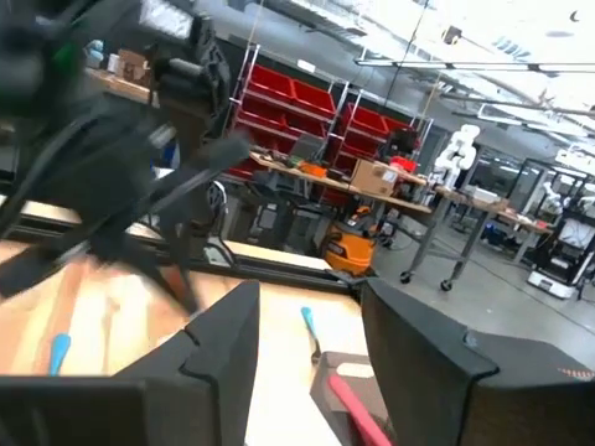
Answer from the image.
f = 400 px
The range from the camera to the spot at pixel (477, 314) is 144.6 inches.
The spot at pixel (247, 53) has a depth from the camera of 176.5 inches.
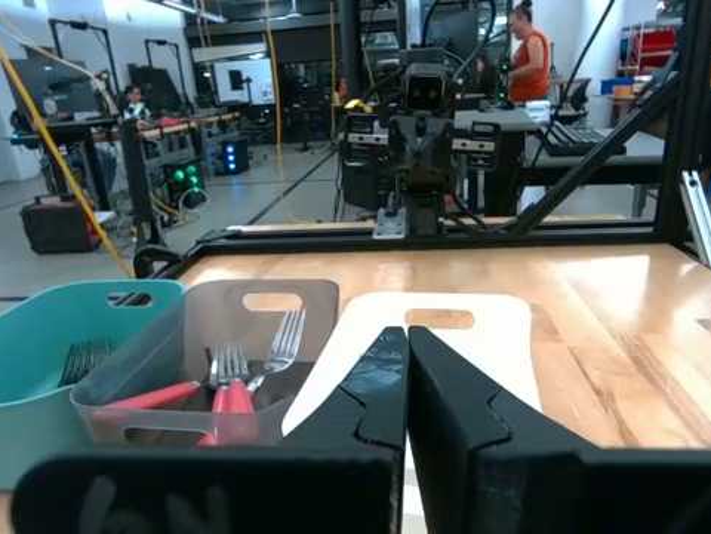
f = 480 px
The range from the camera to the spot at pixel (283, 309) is 17.7 inches.
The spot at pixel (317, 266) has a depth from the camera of 28.2 inches.
